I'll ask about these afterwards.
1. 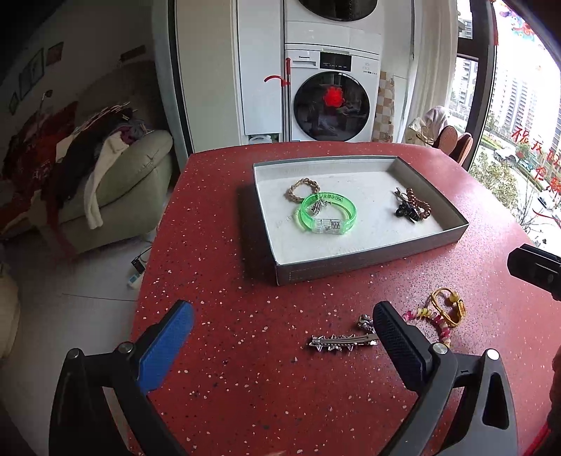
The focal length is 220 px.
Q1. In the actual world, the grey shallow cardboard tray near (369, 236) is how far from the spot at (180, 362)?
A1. about 25.6cm

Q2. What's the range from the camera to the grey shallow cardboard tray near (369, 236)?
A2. about 25.9cm

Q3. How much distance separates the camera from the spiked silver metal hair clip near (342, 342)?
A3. about 16.8cm

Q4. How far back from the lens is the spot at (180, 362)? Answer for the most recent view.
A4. about 16.1cm

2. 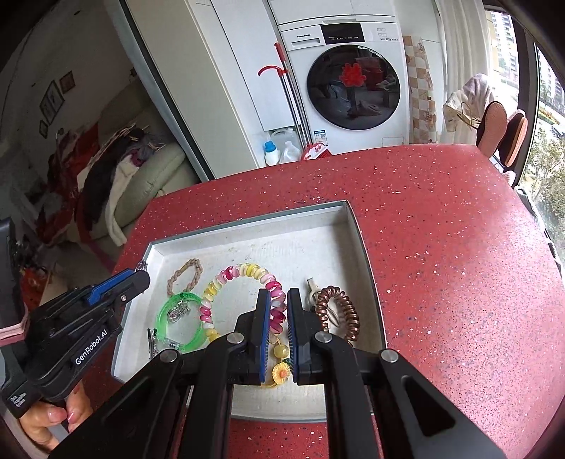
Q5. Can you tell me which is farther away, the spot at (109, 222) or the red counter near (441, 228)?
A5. the spot at (109, 222)

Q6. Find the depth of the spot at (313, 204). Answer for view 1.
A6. about 28.9cm

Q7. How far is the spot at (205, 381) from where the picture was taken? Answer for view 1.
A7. about 15.0cm

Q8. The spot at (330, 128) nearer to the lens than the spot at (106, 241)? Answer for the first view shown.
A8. no

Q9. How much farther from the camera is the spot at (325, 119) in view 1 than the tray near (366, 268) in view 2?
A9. 100.7cm

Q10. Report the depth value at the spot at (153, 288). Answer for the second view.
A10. about 27.8cm

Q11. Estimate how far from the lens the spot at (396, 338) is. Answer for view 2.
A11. about 15.8cm

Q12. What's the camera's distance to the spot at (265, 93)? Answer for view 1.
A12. about 107.5cm

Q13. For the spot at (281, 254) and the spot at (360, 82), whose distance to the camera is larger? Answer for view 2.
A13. the spot at (360, 82)

